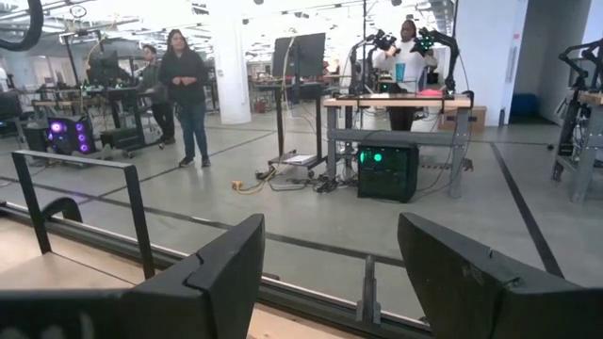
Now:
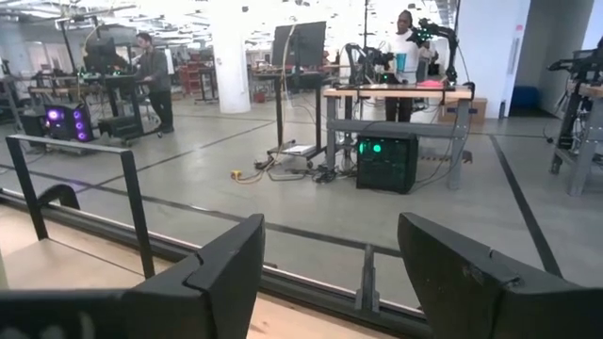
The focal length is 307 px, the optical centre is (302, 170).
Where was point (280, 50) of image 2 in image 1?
[280, 61]
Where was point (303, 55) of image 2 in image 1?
[303, 65]
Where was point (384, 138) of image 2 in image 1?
[385, 147]
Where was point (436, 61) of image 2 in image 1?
[435, 70]
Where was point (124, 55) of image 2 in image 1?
[127, 67]
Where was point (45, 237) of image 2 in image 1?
[48, 251]
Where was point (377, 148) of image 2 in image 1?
[377, 157]
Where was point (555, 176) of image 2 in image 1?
[557, 183]
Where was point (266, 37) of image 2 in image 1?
[266, 48]
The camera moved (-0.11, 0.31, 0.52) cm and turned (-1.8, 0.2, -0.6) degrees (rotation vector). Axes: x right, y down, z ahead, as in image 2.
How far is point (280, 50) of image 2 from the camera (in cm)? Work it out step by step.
Same point in image 1: (280, 61)
Lens distortion: small
With the camera's turn undone = (280, 61) rotated by (1.8, -0.2, 0.6) degrees = (280, 50)
Parallax in x = 280 - 280 = 0 px, too small to triangulate
Estimated depth ≈ 297.7 cm
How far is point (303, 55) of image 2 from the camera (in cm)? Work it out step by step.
Same point in image 1: (303, 65)
Lens distortion: small
With the camera's turn undone = (303, 65) rotated by (1.8, -0.2, 0.6) degrees = (303, 54)
Parallax in y = 54 - 55 = -1 px, too small to triangulate
Estimated depth ≈ 292.0 cm
